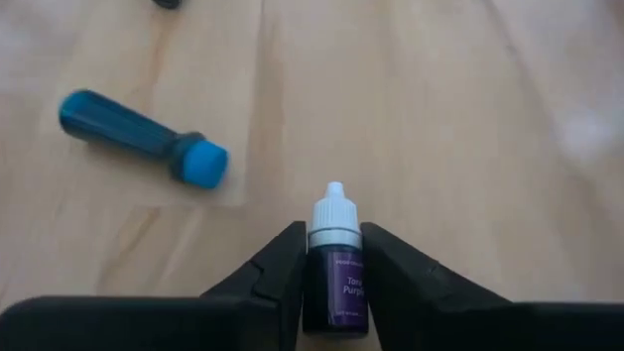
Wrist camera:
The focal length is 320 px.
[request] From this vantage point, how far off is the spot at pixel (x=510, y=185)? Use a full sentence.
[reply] The spot at pixel (x=510, y=185) sits 13.1 cm from the camera.
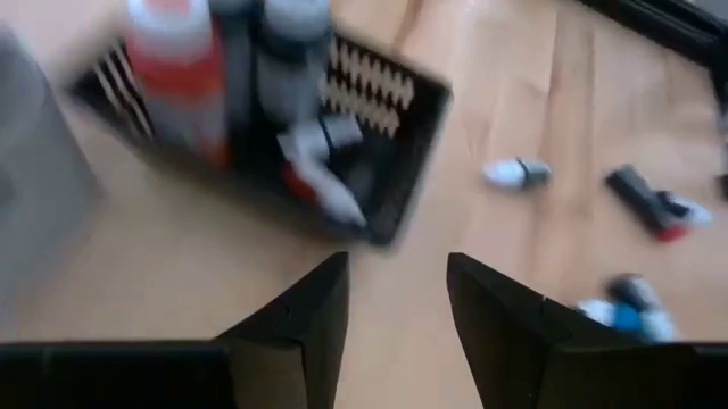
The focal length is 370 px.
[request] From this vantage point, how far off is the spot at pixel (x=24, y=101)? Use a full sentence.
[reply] The spot at pixel (x=24, y=101) sits 12.1 cm from the camera.
